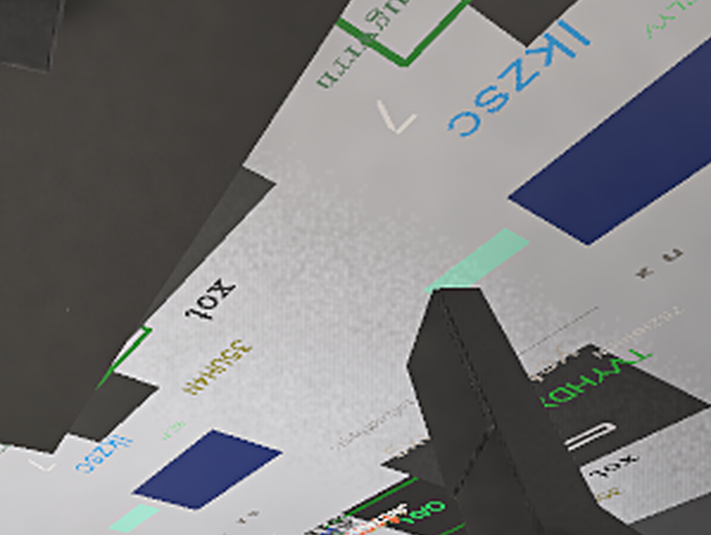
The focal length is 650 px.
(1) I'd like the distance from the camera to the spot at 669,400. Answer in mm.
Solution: 497 mm
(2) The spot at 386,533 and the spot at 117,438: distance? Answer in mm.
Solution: 272 mm
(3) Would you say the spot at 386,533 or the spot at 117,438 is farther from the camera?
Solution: the spot at 386,533
